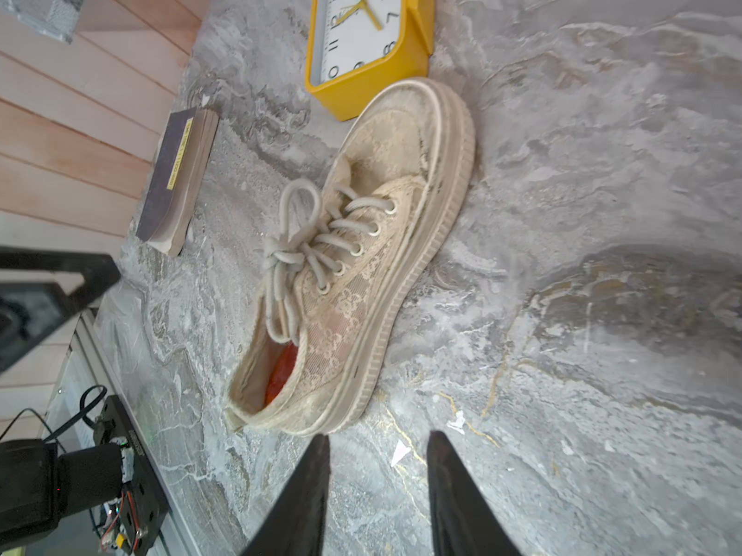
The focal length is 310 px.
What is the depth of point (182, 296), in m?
0.40
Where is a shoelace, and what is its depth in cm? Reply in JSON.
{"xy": [289, 251], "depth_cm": 18.4}
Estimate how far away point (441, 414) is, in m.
0.21
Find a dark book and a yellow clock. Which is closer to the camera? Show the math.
Dark book: pixel (183, 153), depth ~ 41.0 cm
Yellow clock: pixel (369, 47), depth ~ 24.8 cm
Depths: 24.8 < 41.0
Answer: yellow clock
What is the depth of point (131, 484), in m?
0.37
